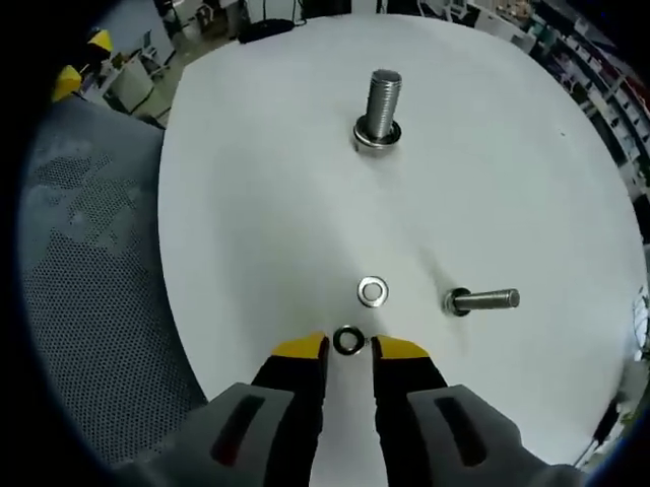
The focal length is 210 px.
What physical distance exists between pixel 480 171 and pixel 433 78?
14.7cm

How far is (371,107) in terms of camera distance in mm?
116

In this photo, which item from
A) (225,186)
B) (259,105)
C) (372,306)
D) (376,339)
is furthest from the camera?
(259,105)

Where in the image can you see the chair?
[91,265]

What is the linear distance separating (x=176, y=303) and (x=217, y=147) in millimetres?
139

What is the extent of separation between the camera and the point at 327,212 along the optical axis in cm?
14.1

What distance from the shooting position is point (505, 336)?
4.58 inches

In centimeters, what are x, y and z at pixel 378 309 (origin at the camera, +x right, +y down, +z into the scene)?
(2.2, 4.0, 12.4)

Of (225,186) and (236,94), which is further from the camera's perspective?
(236,94)

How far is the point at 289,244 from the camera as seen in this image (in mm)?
135

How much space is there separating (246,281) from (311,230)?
54mm

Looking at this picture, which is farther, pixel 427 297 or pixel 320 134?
pixel 320 134

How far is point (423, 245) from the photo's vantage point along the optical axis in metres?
0.135

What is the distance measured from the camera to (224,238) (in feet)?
0.447

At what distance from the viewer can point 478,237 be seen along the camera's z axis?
136mm

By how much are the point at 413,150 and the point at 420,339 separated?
5.51 inches

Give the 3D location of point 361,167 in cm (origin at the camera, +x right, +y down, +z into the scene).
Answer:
(1.4, -5.5, 15.0)

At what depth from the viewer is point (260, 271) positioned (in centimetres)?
13.1

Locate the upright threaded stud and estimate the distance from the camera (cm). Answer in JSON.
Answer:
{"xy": [381, 110], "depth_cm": 11.5}
